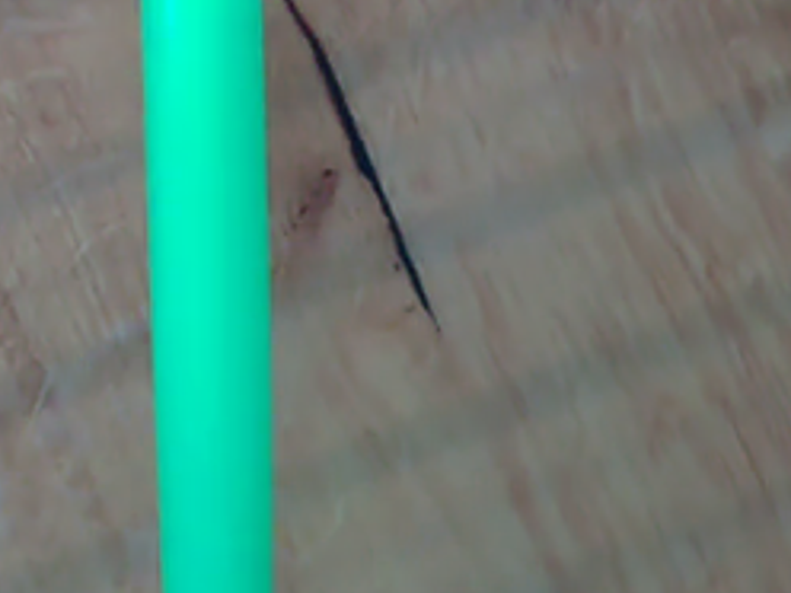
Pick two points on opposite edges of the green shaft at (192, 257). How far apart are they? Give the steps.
True span ~ 1.1 cm
Opposite edges: (152, 259), (267, 255)
Apparent span = sqrt((267 - 152)**2 + (259 - 255)**2) = 115 px
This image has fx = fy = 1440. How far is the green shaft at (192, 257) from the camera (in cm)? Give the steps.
Depth = focal length * true span / apparent span = 1440 * 1.1 / 115 = 13.8 cm
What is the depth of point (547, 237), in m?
0.31
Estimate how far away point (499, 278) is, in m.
0.31
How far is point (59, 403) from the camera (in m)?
0.31
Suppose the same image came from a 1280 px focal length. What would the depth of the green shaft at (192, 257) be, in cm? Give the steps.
Depth = focal length * true span / apparent span = 1280 * 1.1 / 115 = 12.2 cm
